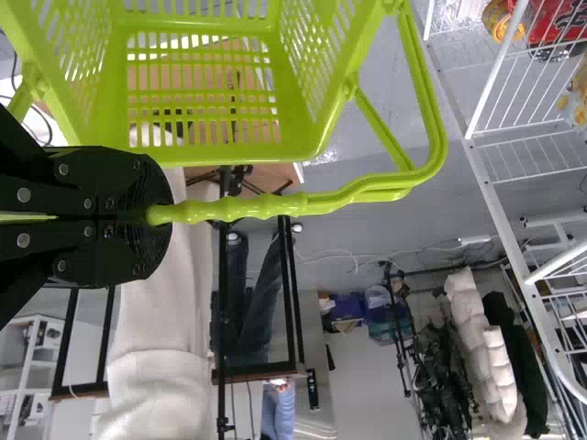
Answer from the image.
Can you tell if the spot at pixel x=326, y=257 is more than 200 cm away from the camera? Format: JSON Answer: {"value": true}
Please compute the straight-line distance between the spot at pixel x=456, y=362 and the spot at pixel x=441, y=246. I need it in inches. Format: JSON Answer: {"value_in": 34.4}
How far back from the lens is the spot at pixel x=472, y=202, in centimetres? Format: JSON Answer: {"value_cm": 226.6}
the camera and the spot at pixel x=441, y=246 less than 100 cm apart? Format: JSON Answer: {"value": false}
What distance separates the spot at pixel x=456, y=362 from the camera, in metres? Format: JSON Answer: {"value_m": 2.671}
